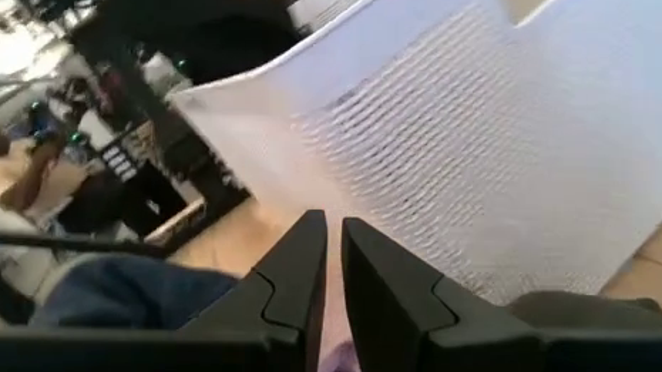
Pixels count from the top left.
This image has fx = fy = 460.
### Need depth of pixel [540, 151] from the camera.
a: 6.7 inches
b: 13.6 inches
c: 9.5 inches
c

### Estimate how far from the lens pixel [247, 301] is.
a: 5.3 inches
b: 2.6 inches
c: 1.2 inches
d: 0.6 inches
b

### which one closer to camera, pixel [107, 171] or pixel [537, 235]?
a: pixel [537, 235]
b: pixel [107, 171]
a

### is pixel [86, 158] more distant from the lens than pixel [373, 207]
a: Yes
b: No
a

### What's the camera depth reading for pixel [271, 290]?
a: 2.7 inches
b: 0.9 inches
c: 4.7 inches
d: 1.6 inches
a

